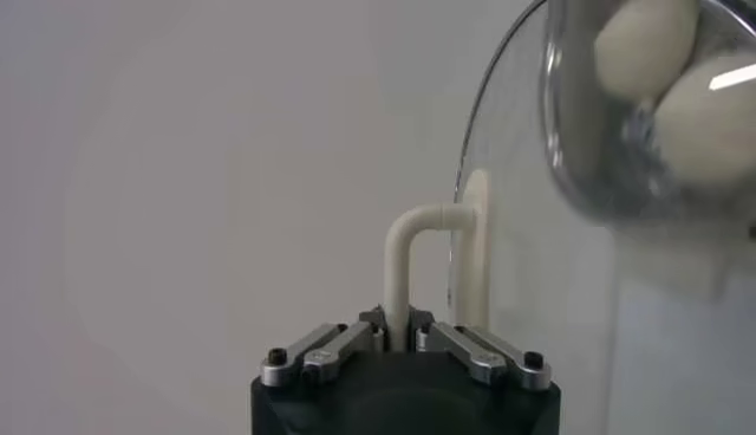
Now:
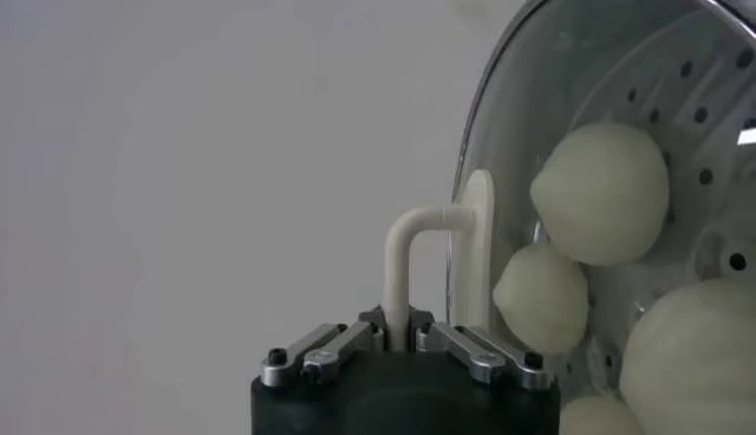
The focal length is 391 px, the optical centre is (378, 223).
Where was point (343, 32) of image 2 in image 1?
out of view
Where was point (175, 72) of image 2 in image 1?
out of view
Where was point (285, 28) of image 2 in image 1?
out of view
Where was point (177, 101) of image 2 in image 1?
out of view
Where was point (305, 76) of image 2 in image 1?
out of view
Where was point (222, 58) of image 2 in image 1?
out of view
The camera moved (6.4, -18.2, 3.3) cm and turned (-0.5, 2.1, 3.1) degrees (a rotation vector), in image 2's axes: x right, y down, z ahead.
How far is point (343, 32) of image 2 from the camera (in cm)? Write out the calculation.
In image 1: out of view, so can't triangulate
Depth ≈ 49.1 cm
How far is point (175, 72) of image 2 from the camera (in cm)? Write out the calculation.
In image 1: out of view, so can't triangulate
Depth ≈ 48.8 cm
